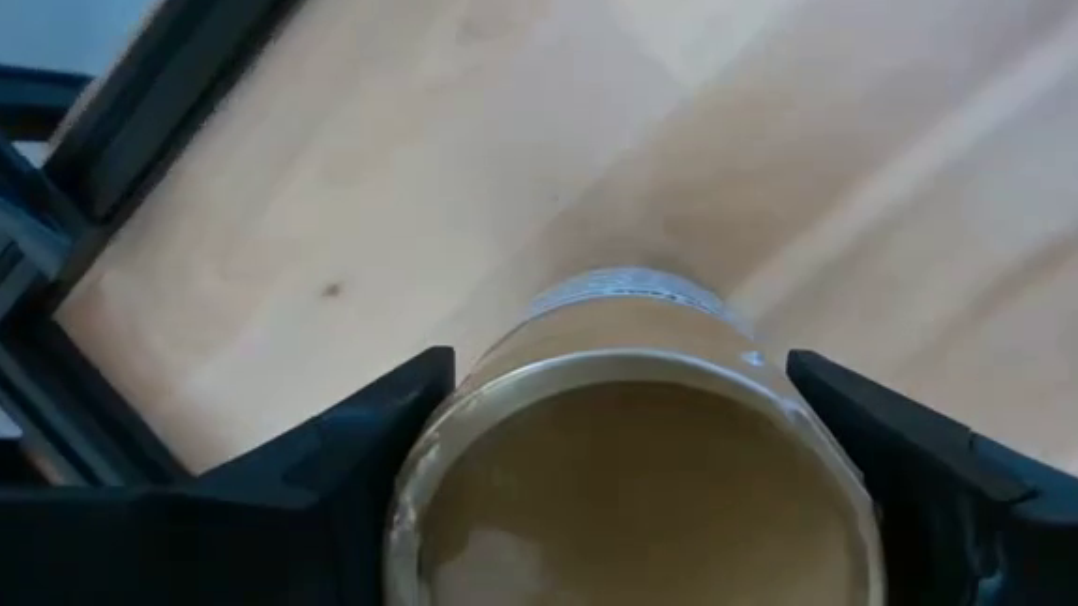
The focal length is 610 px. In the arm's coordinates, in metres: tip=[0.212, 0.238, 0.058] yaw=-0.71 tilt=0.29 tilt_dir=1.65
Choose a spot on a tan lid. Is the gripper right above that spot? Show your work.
Tan lid: at (628, 475)
Spot straight below the gripper: (620, 380)
Offset right in the image ≈ 0.005 m
Offset up in the image ≈ -0.005 m
Image right, in the arm's axes = (cos(yaw), sin(yaw)) = (cos(-0.71), sin(-0.71)) = (0.758, -0.652)
Image up, in the arm's axes = (-sin(yaw), cos(yaw)) = (0.652, 0.758)
Move = offset right × image right + offset up × image up = 0.005 × (0.758, -0.652) + (-0.005) × (0.652, 0.758) = (0.001, -0.007) m
Goal = tip + move = (0.212, 0.238) + (0.001, -0.007) = (0.213, 0.231) m
Distance to move = √(0.001² + (-0.007)²) = 0.007 m
Lined up (within 0.02 m)? 0.007 < 0.02, so yes
